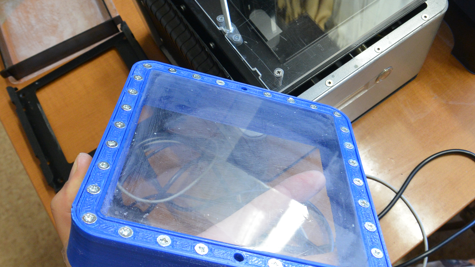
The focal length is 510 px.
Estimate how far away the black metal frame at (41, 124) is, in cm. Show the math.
Opposite edges: (23, 128), (146, 57)
True span ≈ 19.9 cm
Apparent span = √((146 - 23)² + (128 - 57)²) = 142 px
Depth = focal length × true span / apparent span = 510 × 19.9 / 142 = 71.5 cm
